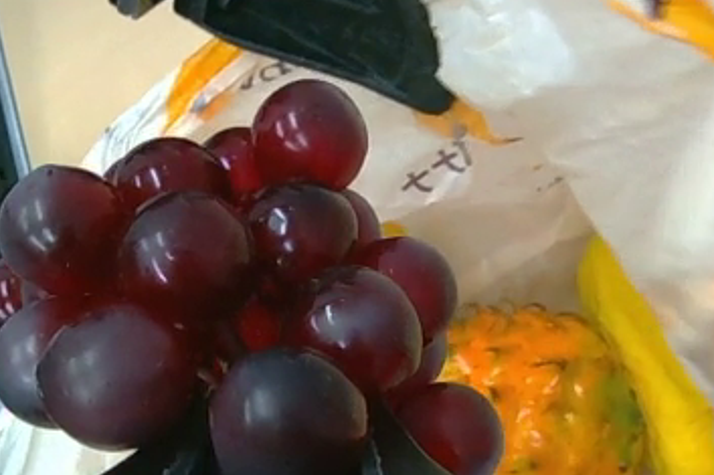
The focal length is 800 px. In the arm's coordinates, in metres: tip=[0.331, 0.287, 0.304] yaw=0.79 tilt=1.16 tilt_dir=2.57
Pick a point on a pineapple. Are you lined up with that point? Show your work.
Pineapple: at (551, 374)
Going straight down, the gripper lands at: (287, 402)
Offset right in the picture ≈ 0.017 m
Offset up in the picture ≈ 0.025 m
Picture right, in the arm's axes = (cos(yaw), sin(yaw)) = (cos(0.79), sin(0.79)) = (0.704, 0.710)
Picture up, in the arm's axes = (-sin(yaw), cos(yaw)) = (-0.710, 0.704)
Move = offset right * picture right + offset up * picture up = 0.017 * (0.704, 0.710) + 0.025 * (-0.710, 0.704) = (-0.006, 0.030) m
Target = tip + move = (0.331, 0.287) + (-0.006, 0.030) = (0.325, 0.317) m
Length of the move = sqrt((-0.006)^2 + 0.030^2) = 0.031 m
Lined up (within 0.02 m)? 0.031 >= 0.02, so no
